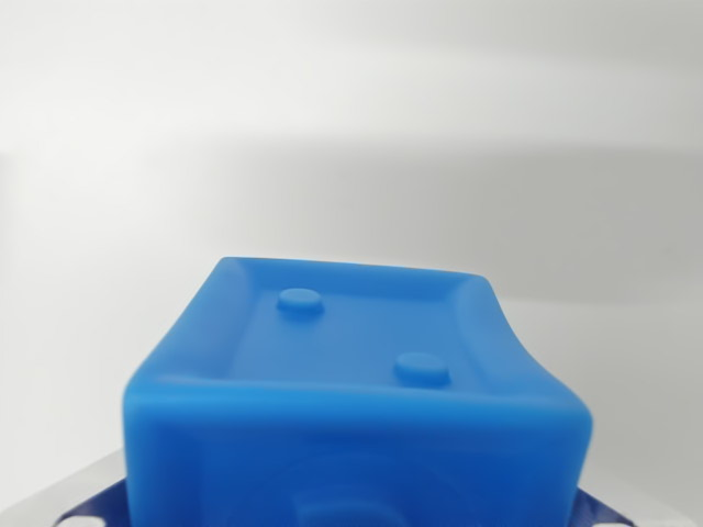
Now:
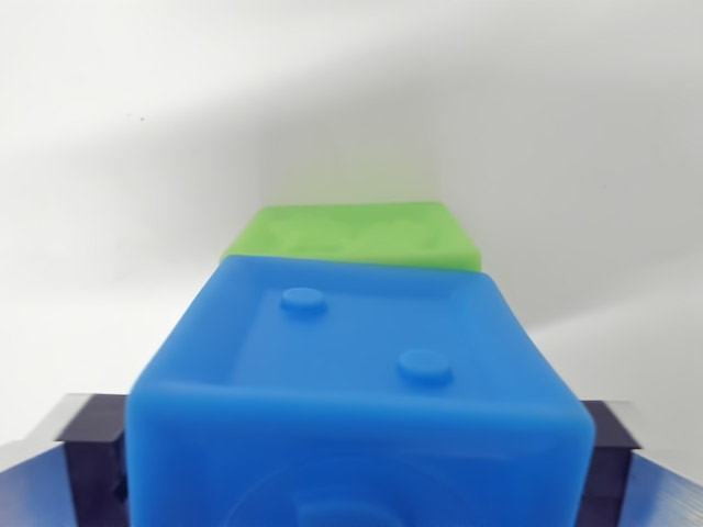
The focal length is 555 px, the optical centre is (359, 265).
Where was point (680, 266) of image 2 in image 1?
[103, 273]
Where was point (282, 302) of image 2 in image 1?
moved
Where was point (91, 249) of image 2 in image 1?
out of view
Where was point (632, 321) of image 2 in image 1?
[65, 303]
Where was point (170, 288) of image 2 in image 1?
out of view
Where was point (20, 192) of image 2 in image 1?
out of view
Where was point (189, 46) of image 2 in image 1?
out of view
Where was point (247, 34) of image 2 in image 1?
out of view
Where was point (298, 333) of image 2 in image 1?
moved
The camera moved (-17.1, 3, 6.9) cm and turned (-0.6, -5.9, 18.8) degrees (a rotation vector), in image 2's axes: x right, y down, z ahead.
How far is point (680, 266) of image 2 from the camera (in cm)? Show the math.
Same point in image 1: (103, 273)
Lens distortion: small
Corrected for the turn = (103, 273) rotated by (0.6, 5.9, -18.8) degrees = (183, 337)
Parallax in x = 183 - 680 = -497 px
Pixels from centre = 183 - 359 = -176 px
Depth = (focal length * move right - pixels from centre * move ahead) / parallax = (555 * (-17.1) - (-176) * 6.9) / (-497) = (-9490.5 - (-1214.4)) / (-497) = -8276.1 / (-497) = 16.7 cm
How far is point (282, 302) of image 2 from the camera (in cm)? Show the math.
Same point in image 1: it moved, so can't triangulate
Estimated depth ~ 9.2 cm
